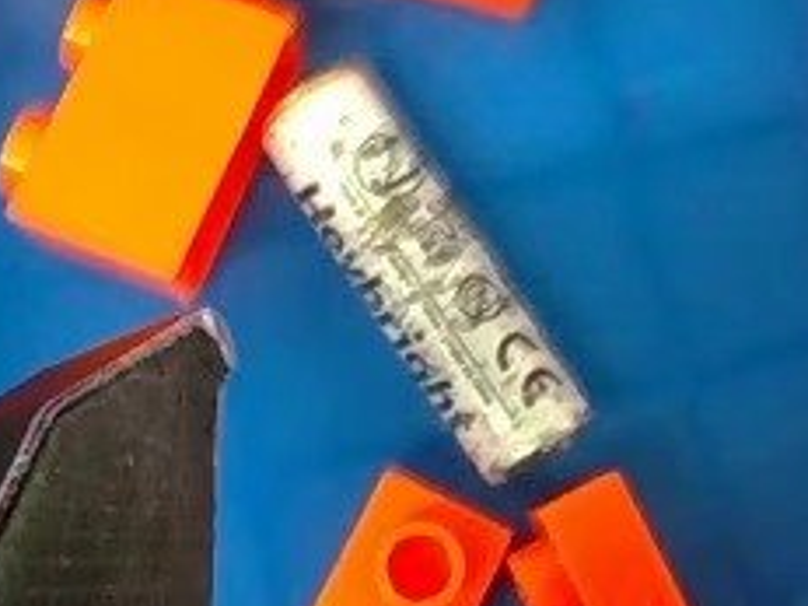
Does the battery at <428, 264> stretch wider than 1.3in? -> no
how long is the thing, the battery at <428, 264> -> 1.8in
From this vantage point, how far off is the battery at <428, 264>? -> 5.6in
